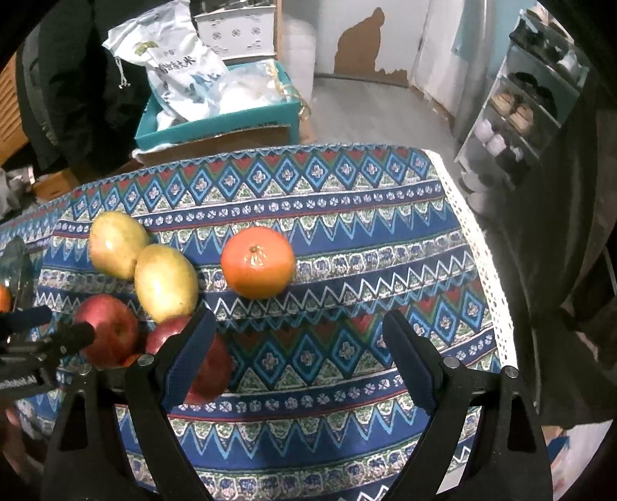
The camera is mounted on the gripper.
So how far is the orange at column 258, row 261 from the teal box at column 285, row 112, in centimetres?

36.7 centimetres

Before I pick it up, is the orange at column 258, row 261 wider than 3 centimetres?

yes

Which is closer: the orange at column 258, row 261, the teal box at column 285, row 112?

the orange

